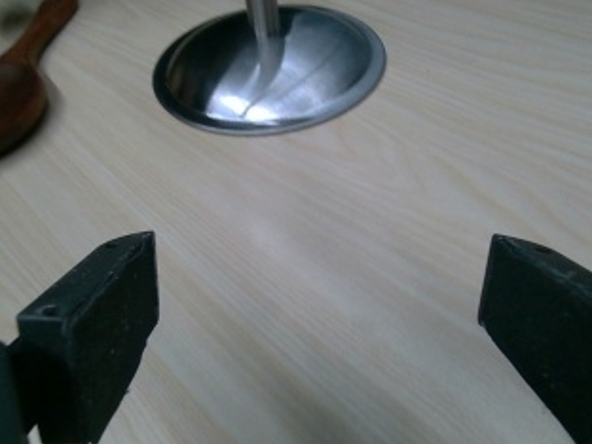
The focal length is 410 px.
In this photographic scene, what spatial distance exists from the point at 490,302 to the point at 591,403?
0.98 inches

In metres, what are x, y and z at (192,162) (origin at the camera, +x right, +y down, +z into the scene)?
(-0.054, -0.031, 0.212)

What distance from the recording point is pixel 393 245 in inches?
6.85

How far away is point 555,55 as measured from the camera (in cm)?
25.0

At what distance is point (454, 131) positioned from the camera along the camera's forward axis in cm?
21.5

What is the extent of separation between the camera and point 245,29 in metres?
0.271

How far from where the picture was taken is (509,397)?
5.32 inches

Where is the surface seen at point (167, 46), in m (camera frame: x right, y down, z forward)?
(-0.087, -0.120, 0.276)

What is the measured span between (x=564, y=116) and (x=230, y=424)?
0.217m

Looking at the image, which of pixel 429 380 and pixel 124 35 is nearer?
pixel 429 380

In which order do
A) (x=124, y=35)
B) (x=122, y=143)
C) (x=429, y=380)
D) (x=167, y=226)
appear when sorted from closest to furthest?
(x=429, y=380)
(x=167, y=226)
(x=122, y=143)
(x=124, y=35)

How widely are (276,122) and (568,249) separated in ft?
0.481

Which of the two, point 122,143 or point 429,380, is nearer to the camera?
point 429,380

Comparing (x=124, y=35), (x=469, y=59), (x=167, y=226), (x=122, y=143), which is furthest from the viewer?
(x=124, y=35)

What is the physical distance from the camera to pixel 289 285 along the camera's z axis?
0.165 metres

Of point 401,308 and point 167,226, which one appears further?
point 167,226

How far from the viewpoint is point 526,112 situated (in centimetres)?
22.1

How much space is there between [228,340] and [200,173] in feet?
0.298

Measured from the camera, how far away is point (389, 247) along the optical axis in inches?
6.84

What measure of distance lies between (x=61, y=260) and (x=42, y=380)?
13.5 cm

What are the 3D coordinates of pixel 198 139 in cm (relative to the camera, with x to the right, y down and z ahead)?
(-5.3, -4.5, 22.3)

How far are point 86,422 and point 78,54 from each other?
0.982ft

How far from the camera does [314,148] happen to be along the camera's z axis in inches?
8.39
